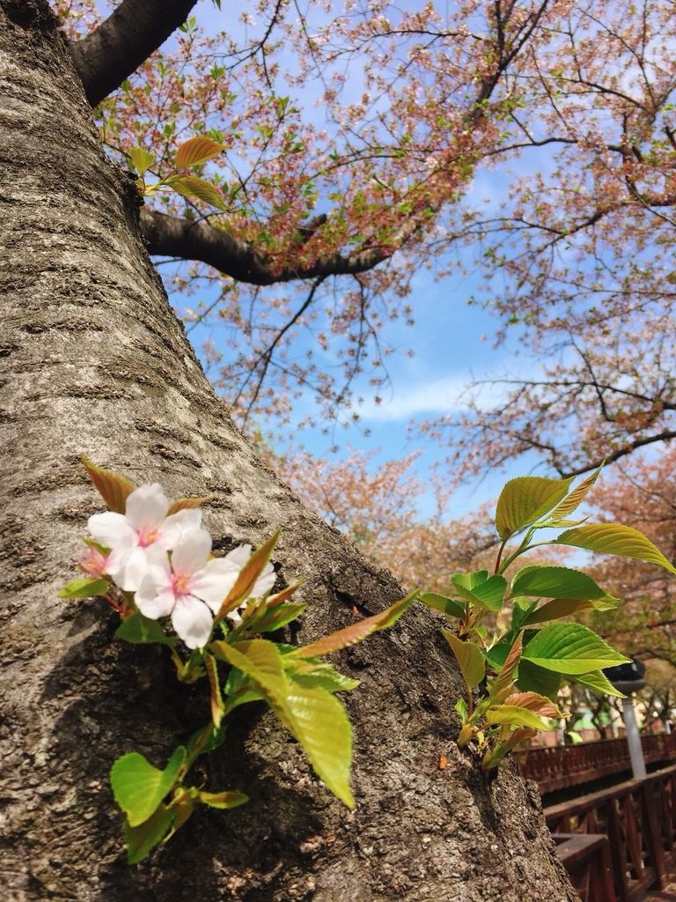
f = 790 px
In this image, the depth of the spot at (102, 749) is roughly 319 mm.
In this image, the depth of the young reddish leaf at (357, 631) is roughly 307 mm.
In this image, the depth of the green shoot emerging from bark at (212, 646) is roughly 312 mm.
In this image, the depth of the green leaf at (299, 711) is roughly 284 mm.
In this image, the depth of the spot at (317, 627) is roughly 390 mm.
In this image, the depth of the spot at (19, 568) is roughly 360 mm.
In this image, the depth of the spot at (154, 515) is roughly 311 mm.
